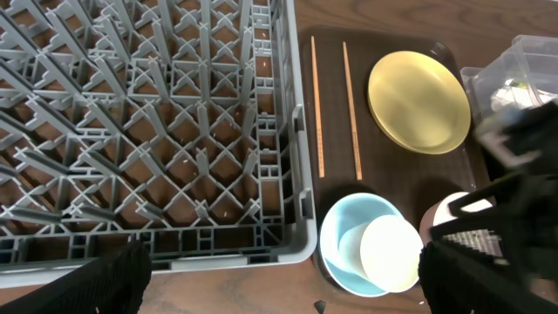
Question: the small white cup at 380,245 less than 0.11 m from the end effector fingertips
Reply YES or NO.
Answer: NO

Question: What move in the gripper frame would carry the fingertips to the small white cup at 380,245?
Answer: right by 0.105 m; down by 0.141 m; forward by 0.155 m

